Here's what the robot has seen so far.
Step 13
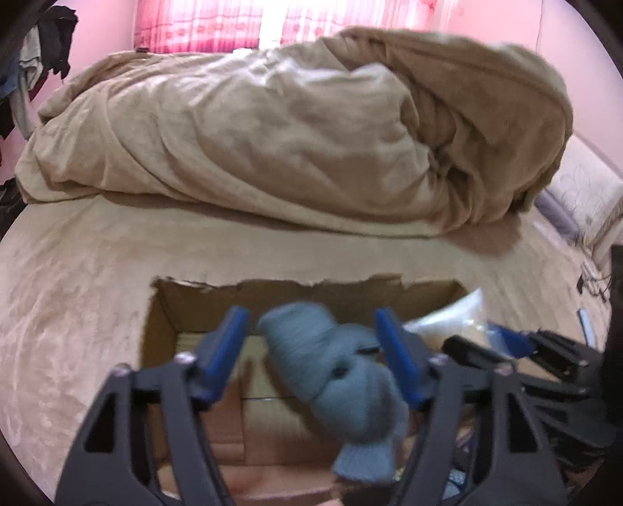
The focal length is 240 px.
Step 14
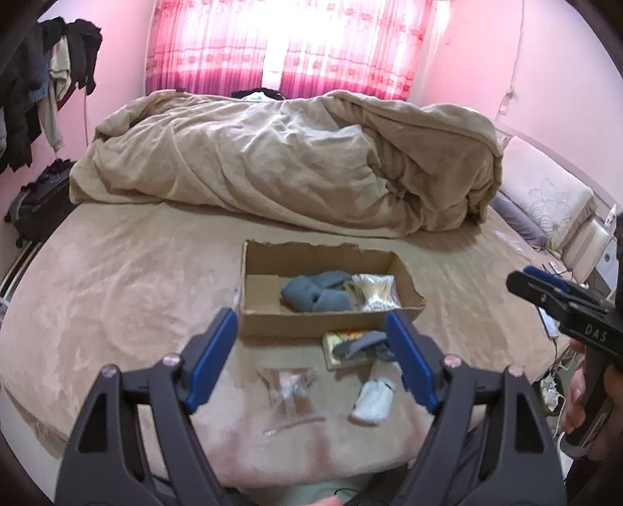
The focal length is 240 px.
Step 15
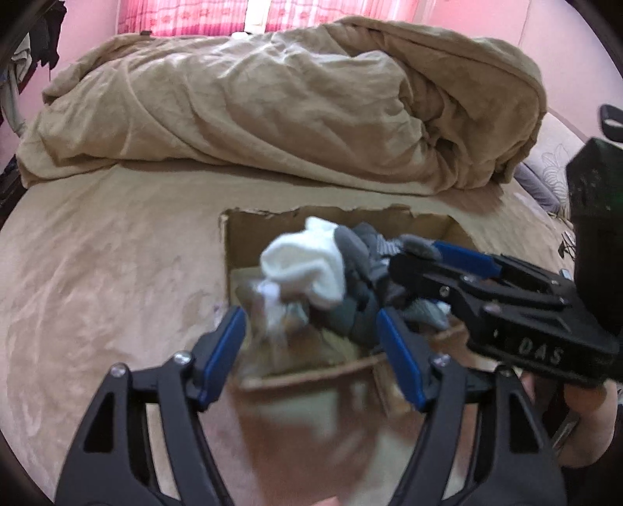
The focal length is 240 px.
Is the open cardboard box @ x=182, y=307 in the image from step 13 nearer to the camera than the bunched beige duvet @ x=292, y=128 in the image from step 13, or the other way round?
The open cardboard box
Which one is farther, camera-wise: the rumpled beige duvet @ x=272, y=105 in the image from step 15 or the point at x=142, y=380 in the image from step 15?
The rumpled beige duvet @ x=272, y=105 in the image from step 15
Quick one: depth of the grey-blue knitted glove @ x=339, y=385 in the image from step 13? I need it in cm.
About 10.9 cm
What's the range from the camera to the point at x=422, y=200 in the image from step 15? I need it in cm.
About 39.5 cm
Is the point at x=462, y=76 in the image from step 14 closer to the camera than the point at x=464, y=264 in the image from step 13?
No
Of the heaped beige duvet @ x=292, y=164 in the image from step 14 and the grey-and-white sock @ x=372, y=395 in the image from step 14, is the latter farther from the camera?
No
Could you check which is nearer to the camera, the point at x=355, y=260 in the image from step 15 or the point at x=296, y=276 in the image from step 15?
The point at x=296, y=276 in the image from step 15
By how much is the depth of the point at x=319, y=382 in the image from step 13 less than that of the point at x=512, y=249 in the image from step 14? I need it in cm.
58.8 cm
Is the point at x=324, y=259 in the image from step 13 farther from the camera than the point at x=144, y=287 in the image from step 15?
Yes
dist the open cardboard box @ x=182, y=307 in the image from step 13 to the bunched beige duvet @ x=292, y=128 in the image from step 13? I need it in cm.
About 21.6 cm
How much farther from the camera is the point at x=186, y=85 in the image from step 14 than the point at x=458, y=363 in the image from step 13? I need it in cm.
177.4 cm
